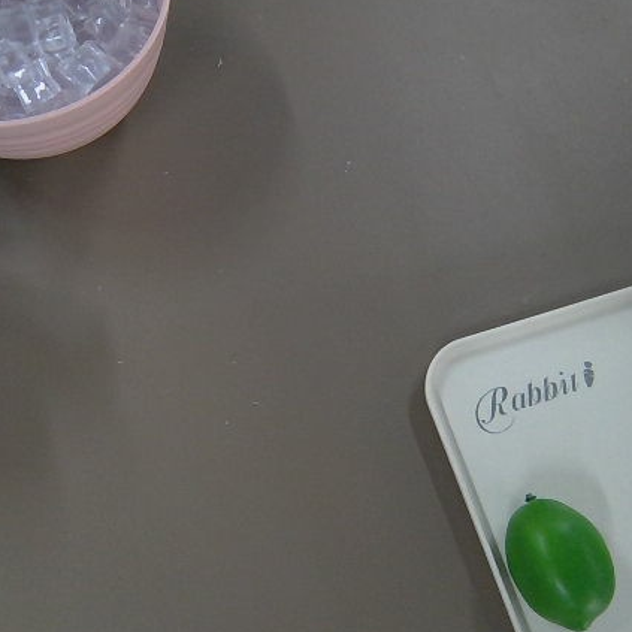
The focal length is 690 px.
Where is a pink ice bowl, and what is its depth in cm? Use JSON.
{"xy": [9, 57], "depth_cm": 43.6}
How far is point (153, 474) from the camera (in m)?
0.42
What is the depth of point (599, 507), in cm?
42.8
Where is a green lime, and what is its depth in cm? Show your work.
Position in the image: (561, 561)
Edge pixels: (527, 602), (591, 521)
Size in pixels = sqrt((591 - 527)^2 + (602 - 521)^2) = 103 px
Actual size: about 5.7 cm
Distance = focal length * actual size / size in pixels = 690 * 5.7 / 103 = 38.2 cm
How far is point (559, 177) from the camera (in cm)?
49.3
